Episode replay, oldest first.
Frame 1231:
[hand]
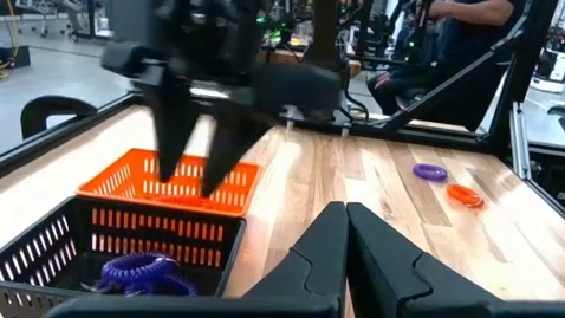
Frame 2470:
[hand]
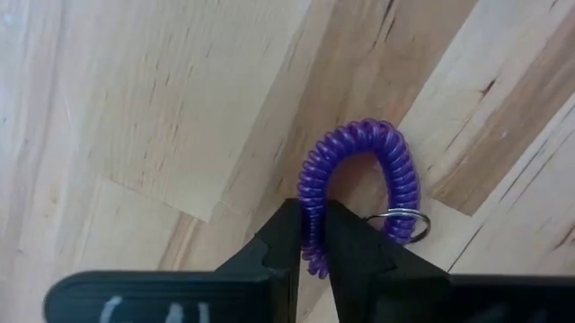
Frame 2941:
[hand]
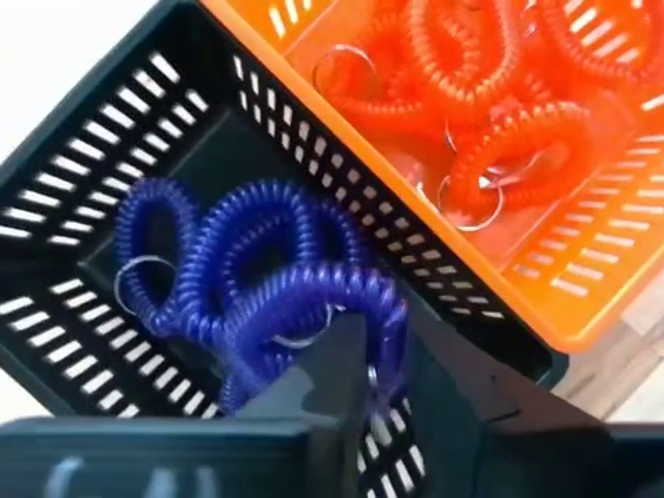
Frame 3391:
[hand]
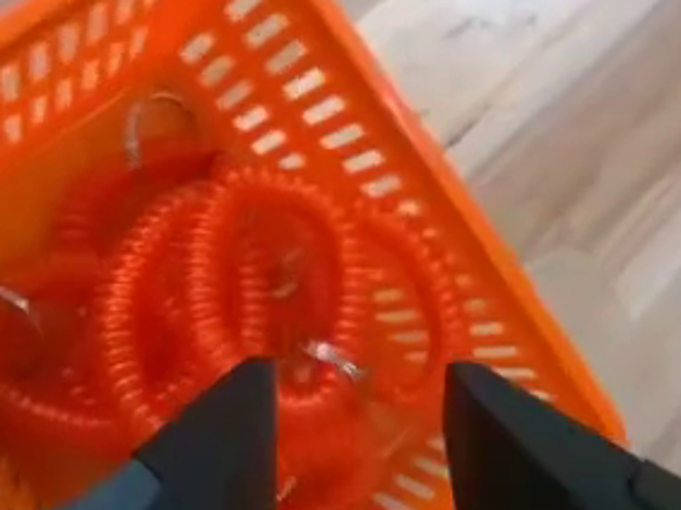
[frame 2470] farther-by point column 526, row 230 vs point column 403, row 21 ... 2cm
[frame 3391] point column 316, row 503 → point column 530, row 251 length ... 11cm
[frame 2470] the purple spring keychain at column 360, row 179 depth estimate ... 10cm
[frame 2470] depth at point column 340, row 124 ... 9cm
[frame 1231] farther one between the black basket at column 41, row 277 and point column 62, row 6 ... point column 62, row 6
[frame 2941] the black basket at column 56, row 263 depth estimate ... 16cm
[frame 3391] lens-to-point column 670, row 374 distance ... 28cm
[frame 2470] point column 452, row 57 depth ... 8cm
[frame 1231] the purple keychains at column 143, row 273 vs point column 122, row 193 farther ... point column 122, row 193
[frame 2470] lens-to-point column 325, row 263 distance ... 10cm
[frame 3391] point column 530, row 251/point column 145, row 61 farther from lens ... point column 530, row 251
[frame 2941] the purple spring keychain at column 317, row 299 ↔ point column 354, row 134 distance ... 5cm
